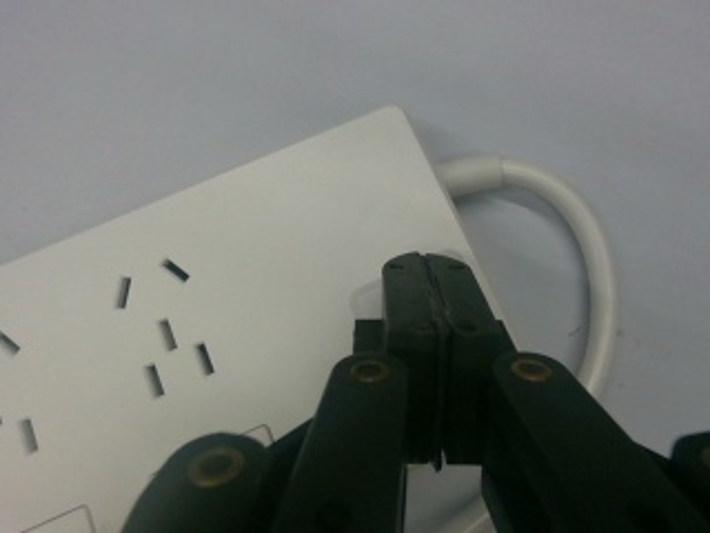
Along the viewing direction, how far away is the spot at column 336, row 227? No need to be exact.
5 in
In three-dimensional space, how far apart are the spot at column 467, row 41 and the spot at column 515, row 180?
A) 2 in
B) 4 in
A)
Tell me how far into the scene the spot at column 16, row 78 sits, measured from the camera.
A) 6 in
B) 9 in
A)
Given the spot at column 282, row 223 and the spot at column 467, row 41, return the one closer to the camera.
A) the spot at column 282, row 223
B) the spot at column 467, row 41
A)
